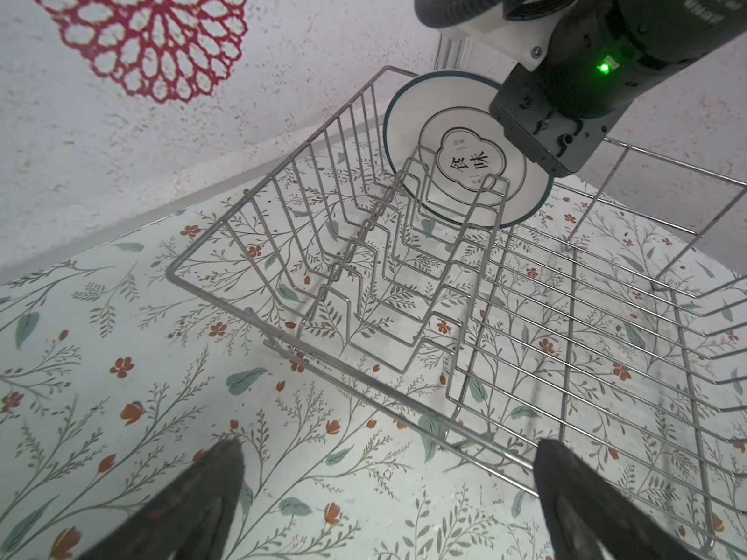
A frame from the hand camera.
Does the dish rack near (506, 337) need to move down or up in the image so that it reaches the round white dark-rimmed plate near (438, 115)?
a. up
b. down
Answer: a. up
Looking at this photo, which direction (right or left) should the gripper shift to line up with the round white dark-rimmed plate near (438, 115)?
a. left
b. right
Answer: b. right
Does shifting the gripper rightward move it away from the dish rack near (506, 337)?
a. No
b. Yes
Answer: a. No
